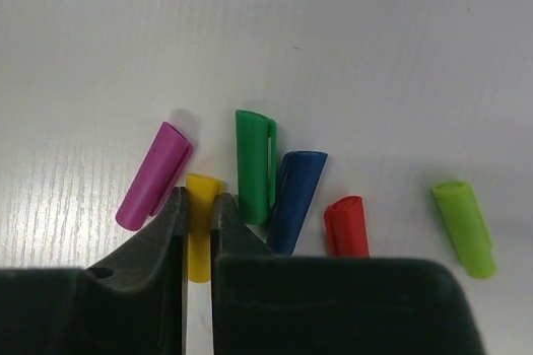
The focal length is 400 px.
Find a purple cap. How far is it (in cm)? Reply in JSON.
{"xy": [170, 151], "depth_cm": 14.2}
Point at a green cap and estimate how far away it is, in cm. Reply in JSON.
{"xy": [456, 200], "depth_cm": 14.8}
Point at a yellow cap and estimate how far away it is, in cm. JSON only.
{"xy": [204, 189], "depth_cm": 14.5}
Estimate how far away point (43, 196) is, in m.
0.151
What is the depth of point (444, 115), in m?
0.149
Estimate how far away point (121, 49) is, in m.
0.141
